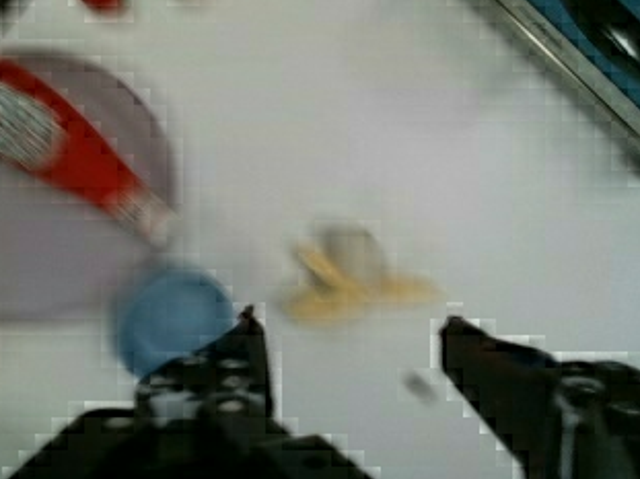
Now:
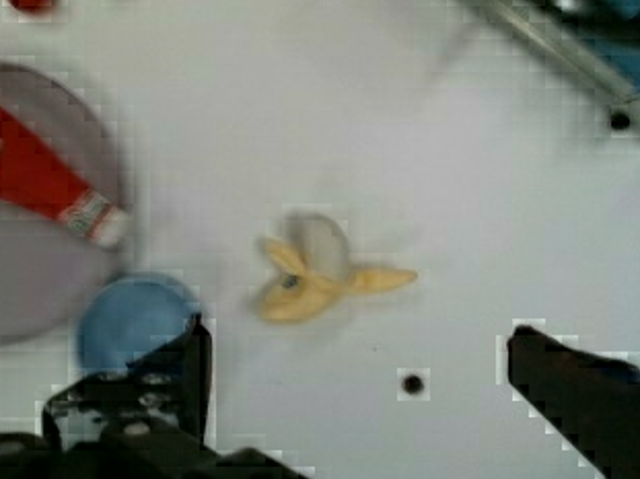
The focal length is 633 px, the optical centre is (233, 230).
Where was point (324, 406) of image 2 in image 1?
hidden
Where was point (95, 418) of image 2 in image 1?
on the gripper
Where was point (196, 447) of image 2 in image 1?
on the gripper
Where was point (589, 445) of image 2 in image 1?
on the gripper
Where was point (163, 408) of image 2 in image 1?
on the gripper
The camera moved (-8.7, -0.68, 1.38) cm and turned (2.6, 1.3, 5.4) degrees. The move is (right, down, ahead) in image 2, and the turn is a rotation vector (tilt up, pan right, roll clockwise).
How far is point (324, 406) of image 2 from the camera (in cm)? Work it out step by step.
Same point in image 1: hidden, so can't triangulate
Estimated depth ≈ 56.5 cm
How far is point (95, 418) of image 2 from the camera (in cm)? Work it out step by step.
Same point in image 1: it moves with the camera, so can't triangulate
Estimated depth ≈ 11.3 cm
